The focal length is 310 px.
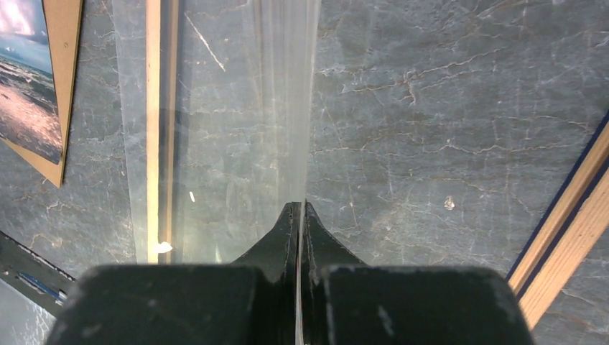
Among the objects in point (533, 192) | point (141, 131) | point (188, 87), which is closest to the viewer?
point (533, 192)

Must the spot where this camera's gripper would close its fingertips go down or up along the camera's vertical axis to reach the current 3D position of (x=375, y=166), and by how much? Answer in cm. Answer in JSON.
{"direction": "up", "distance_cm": 2.2}

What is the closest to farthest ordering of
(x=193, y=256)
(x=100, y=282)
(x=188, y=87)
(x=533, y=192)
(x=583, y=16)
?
(x=100, y=282)
(x=583, y=16)
(x=533, y=192)
(x=188, y=87)
(x=193, y=256)

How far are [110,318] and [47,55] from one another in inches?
16.34

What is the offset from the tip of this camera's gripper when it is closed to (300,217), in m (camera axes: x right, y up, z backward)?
(0.001, 0.000, 0.030)

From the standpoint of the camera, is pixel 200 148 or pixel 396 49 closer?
pixel 396 49

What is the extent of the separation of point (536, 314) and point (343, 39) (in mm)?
235

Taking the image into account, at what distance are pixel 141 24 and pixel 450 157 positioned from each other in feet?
0.918

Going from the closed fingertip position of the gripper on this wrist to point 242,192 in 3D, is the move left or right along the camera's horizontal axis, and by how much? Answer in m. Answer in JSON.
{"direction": "left", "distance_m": 0.054}

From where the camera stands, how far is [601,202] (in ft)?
0.601

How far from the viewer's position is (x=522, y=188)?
198 millimetres

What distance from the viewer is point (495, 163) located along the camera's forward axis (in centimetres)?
19.9

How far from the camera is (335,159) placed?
241mm

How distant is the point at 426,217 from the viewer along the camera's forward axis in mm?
227

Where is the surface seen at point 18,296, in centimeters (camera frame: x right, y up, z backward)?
(-52.3, -22.6, -56.7)

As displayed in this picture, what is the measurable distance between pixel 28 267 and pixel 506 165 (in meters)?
0.691

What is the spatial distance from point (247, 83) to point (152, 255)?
225 millimetres

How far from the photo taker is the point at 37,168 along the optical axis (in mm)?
404

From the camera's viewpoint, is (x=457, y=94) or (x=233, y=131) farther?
(x=233, y=131)

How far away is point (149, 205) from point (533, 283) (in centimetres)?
33.7

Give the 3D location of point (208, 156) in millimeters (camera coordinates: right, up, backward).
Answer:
(-88, 16, -290)

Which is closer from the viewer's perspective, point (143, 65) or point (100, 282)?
point (100, 282)

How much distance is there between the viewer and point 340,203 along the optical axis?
0.826 ft

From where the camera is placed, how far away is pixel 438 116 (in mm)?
203

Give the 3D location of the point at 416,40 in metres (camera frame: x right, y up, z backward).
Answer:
(0.072, 0.084, -0.194)

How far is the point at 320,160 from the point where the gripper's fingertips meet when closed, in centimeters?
10.2

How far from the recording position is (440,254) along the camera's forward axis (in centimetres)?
23.2
